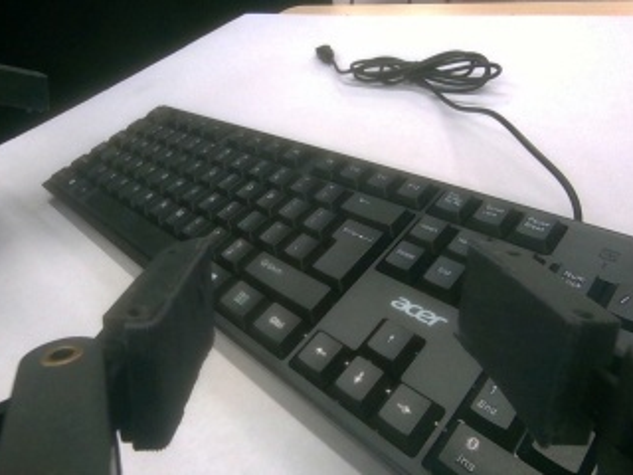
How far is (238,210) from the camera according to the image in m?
0.24

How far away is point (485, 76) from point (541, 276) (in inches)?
10.78

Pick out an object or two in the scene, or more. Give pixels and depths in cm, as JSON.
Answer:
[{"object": "arrow keys", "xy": [364, 369], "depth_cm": 15.6}]

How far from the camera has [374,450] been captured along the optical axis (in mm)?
139

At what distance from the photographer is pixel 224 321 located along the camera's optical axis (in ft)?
0.62

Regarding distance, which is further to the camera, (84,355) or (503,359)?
(503,359)

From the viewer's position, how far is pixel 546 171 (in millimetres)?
241

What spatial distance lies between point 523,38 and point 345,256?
0.971ft

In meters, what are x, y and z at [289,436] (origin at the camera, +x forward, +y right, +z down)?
(0.162, -0.010, 0.075)

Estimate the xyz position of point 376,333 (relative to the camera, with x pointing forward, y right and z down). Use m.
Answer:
(0.166, 0.023, 0.037)

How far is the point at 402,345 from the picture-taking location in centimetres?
16.0

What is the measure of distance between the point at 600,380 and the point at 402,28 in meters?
0.45

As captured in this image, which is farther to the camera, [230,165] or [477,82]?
[477,82]

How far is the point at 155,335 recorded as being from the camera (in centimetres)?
6.7

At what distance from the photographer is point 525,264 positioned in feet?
0.28

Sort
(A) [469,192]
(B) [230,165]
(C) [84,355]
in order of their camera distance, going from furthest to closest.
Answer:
(B) [230,165] → (A) [469,192] → (C) [84,355]

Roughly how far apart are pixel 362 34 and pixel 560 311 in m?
0.46

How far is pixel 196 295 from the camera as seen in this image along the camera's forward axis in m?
0.09
